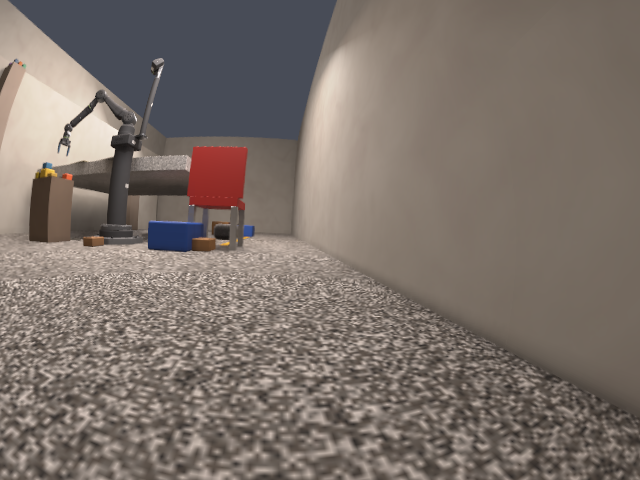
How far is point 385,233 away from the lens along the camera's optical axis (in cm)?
83.5

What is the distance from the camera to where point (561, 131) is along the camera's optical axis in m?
0.207

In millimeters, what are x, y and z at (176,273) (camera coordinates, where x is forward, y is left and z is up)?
(760, 497, -116)

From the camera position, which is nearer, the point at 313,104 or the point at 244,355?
the point at 244,355

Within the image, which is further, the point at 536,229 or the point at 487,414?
the point at 536,229

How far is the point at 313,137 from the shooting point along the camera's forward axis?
3000 millimetres

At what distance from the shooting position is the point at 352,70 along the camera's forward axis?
1277mm

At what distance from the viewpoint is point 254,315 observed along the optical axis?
466 millimetres

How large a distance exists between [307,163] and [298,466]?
3.634 m

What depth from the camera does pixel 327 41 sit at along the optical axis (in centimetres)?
230.1

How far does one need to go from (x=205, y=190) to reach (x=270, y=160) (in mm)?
5432

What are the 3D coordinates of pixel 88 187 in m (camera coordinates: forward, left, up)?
(2.236, 3.059, 0.694)

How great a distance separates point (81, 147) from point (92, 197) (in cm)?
84.4

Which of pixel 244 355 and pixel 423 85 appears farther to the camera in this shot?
pixel 423 85

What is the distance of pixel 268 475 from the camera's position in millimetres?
120

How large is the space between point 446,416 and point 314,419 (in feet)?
0.432

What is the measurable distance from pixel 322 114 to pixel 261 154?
465.4 centimetres

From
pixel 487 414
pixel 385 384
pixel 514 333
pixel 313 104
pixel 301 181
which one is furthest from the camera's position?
pixel 301 181

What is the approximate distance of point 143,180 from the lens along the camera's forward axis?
82.28 inches

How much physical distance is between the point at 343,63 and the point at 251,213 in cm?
553.3

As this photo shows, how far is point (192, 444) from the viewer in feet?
0.440

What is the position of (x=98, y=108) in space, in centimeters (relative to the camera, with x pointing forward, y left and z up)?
(282.0, 406.0, 241.1)

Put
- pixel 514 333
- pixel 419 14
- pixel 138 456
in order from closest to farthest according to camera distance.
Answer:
pixel 138 456 → pixel 514 333 → pixel 419 14
